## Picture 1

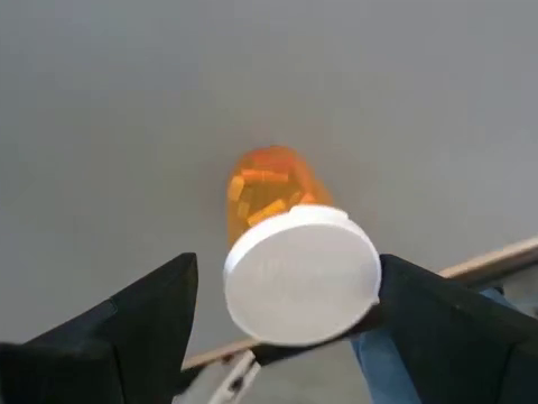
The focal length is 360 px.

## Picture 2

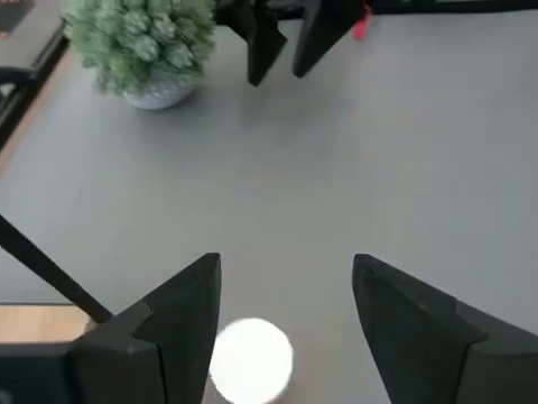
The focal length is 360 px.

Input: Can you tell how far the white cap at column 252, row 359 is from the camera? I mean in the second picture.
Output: About 19.2 cm
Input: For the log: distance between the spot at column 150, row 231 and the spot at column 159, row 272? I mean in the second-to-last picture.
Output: About 7.4 cm
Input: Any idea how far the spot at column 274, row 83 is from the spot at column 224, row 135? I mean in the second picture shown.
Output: About 9.8 cm
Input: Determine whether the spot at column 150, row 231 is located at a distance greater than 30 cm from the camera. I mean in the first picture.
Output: No
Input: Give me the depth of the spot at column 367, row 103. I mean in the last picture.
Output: About 40.1 cm
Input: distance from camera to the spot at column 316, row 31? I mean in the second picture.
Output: About 30.1 cm
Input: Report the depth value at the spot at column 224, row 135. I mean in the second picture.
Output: About 38.6 cm
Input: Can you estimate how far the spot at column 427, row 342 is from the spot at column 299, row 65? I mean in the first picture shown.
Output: About 10.0 cm
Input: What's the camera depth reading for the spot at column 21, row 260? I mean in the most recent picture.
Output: About 17.0 cm
